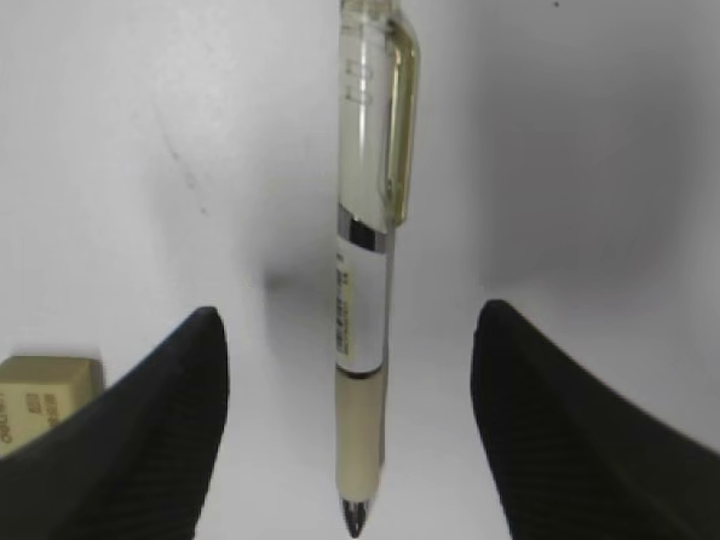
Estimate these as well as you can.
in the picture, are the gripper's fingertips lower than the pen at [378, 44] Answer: yes
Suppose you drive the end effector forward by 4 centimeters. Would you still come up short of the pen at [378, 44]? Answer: no
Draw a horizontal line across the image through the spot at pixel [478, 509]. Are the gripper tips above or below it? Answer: above
